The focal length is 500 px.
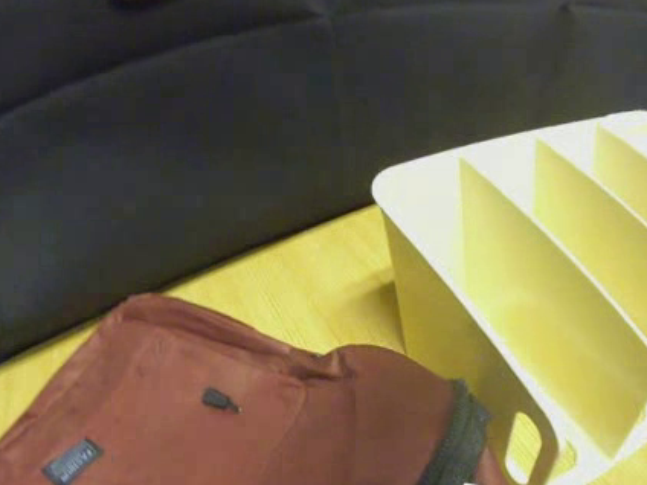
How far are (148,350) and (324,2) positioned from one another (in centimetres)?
41.1

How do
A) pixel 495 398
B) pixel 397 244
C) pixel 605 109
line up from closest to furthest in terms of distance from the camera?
pixel 495 398
pixel 397 244
pixel 605 109

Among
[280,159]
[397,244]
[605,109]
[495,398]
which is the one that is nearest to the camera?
[495,398]

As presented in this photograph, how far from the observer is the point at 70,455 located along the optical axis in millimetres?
309

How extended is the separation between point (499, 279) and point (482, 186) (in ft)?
0.318

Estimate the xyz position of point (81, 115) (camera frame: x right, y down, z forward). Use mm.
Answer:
(-226, -154, 420)

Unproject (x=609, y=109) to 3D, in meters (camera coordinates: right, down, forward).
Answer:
(0.455, -0.282, 0.683)

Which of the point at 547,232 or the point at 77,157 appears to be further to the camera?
the point at 77,157

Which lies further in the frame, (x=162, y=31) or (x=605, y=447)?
(x=162, y=31)

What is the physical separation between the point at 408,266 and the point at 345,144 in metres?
0.266

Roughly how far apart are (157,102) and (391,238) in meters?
0.274

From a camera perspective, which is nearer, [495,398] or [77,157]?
[495,398]

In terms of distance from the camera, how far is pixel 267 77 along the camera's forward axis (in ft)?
1.568

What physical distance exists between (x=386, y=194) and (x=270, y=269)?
26.5cm

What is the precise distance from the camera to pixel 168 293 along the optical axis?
60.0 cm

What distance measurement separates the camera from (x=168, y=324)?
401 millimetres

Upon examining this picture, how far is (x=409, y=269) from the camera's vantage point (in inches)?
14.12

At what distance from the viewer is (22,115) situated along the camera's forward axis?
0.390 meters

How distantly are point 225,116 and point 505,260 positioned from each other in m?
0.315

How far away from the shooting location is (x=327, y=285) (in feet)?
1.841

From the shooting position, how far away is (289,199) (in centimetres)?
59.5

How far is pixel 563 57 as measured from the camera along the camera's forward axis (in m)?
0.587

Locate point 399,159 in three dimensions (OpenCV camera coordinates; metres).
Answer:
(0.095, -0.125, 0.622)
